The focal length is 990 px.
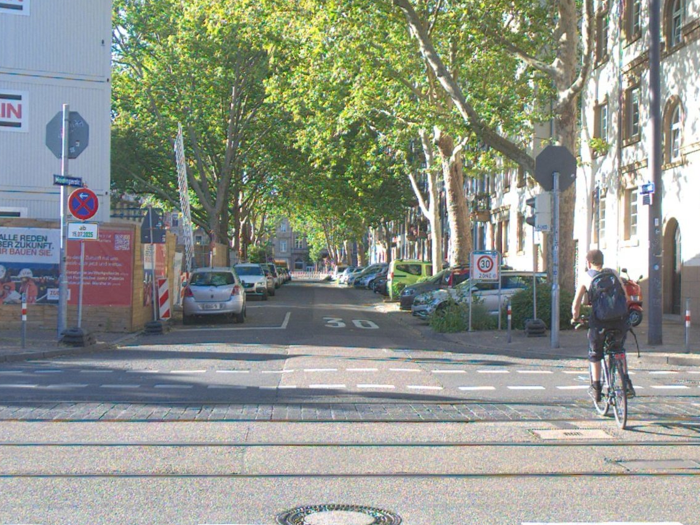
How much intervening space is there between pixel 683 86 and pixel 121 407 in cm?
2098

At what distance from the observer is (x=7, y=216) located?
25174 mm

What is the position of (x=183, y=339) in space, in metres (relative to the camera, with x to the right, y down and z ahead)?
(-3.64, 1.61, 21.86)

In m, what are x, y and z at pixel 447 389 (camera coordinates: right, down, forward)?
(1.34, 1.65, 13.54)

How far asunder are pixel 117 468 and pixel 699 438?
5.49 meters

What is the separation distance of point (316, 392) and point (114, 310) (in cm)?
1205

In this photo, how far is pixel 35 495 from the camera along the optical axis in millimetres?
6796

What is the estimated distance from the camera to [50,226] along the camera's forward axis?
940 inches

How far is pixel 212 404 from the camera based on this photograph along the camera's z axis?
1184 cm

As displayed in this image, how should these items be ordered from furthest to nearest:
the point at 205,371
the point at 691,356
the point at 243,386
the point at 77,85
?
1. the point at 77,85
2. the point at 691,356
3. the point at 205,371
4. the point at 243,386

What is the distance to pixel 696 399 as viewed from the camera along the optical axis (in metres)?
12.4

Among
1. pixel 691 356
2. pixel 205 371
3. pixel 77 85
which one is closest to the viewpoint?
pixel 205 371

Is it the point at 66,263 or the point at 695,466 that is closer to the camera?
the point at 695,466

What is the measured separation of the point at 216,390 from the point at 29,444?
4401 millimetres

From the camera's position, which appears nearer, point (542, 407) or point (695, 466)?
point (695, 466)

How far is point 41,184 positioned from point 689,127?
17332mm

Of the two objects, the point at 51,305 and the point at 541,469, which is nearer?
the point at 541,469

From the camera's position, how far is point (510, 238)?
50.6 m

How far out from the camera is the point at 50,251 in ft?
78.3

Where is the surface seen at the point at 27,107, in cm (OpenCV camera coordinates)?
(-813, -374, 2540)

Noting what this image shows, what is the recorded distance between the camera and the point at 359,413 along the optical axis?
36.5 feet

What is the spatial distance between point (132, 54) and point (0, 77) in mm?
37325

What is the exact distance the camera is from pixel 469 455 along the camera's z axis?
8.44 meters
